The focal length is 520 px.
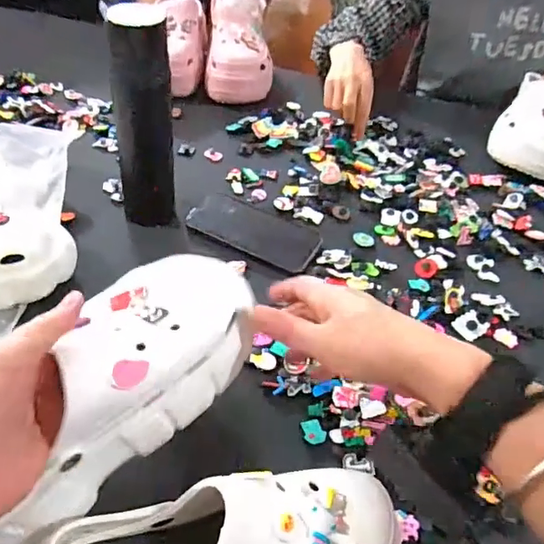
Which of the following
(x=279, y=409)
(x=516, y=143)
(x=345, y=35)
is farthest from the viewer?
(x=345, y=35)

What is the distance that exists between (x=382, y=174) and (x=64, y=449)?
1.987 feet

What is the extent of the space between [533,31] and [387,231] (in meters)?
0.512

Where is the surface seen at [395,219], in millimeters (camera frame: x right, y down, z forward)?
(163, -69, 704)

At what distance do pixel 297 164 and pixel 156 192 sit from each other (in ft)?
0.801

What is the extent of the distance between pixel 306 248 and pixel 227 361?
1.000ft

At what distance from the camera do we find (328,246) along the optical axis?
0.645 metres

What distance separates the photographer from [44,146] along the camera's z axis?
2.142 ft

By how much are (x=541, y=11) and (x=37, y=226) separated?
864mm

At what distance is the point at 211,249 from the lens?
0.621 m

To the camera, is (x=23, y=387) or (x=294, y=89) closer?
(x=23, y=387)

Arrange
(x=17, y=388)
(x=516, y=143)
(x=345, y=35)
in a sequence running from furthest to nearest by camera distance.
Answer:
(x=345, y=35)
(x=516, y=143)
(x=17, y=388)

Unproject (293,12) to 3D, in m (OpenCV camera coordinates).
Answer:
(0.057, -0.718, 1.489)

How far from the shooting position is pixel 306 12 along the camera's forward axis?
1446 millimetres

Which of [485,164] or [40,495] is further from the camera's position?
[485,164]

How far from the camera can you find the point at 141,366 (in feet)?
1.008

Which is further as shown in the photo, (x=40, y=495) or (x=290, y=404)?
(x=290, y=404)

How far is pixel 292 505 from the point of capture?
326 millimetres

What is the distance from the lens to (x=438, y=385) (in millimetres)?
291

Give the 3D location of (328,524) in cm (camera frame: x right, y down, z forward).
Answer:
(3.7, 16.3, 32.8)

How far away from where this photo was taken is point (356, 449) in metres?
0.453

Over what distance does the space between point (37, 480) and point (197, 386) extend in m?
0.113

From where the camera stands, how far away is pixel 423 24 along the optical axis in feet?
3.240
